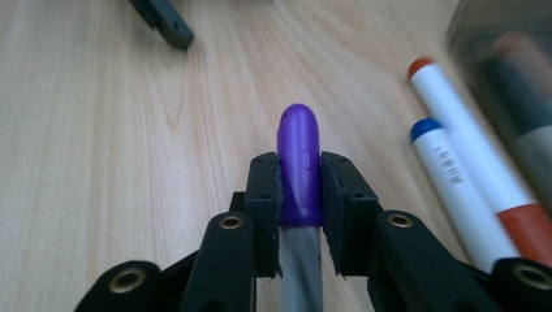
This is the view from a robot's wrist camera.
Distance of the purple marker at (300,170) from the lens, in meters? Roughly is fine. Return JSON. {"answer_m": 0.10}
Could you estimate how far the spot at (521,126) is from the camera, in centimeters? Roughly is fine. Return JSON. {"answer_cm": 13}
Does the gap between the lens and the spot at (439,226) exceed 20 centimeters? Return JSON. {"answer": false}
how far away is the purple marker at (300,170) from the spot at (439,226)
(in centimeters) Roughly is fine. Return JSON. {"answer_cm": 7}
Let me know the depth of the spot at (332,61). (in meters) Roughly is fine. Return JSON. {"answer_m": 0.17}
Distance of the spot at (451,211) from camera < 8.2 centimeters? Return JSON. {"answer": false}
